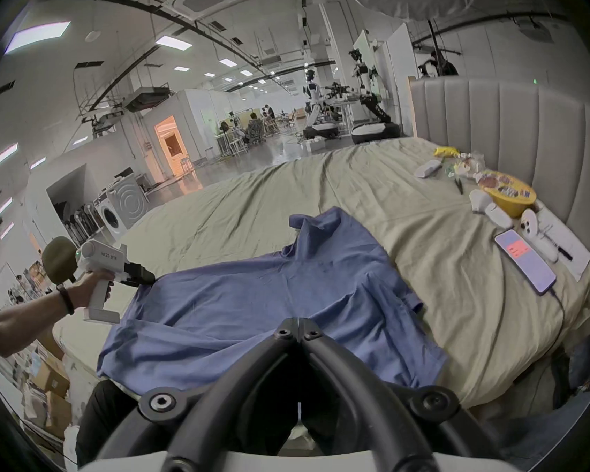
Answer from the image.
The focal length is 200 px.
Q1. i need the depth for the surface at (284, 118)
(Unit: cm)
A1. 634.1 cm

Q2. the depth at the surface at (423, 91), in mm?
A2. 675 mm

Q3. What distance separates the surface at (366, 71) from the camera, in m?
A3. 1.878 m

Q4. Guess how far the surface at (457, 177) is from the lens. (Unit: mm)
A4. 473 mm

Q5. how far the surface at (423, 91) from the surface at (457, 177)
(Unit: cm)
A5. 58.5 cm

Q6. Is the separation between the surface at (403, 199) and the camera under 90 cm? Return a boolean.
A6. true

